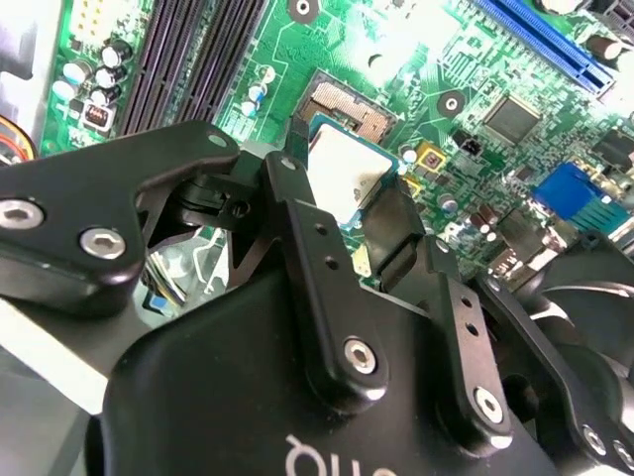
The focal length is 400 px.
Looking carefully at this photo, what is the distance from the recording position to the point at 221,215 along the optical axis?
4.32 inches

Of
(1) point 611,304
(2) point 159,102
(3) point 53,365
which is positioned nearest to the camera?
(3) point 53,365

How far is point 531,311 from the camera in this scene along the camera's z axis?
0.570 feet

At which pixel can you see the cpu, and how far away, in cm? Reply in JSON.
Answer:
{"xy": [344, 169], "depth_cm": 15.3}

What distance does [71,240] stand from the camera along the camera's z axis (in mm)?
62

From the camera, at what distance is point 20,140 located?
0.166 metres

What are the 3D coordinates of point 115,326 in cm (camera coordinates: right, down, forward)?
(-3.4, 1.5, 6.7)

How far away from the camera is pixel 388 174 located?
15.6 cm

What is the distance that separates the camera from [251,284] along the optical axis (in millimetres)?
80

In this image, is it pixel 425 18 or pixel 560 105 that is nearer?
pixel 425 18

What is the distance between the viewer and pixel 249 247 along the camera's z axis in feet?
0.374

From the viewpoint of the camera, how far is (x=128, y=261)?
2.54 inches

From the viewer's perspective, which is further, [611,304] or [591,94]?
[591,94]

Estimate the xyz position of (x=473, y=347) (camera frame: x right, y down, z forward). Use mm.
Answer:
(35, 24, 86)

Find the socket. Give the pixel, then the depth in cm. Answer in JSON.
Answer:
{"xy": [347, 103], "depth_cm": 17.0}

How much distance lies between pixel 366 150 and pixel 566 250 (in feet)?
0.296

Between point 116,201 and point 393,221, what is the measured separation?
0.096m

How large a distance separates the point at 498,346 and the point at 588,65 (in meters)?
0.119

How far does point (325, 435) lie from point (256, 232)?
0.065 metres
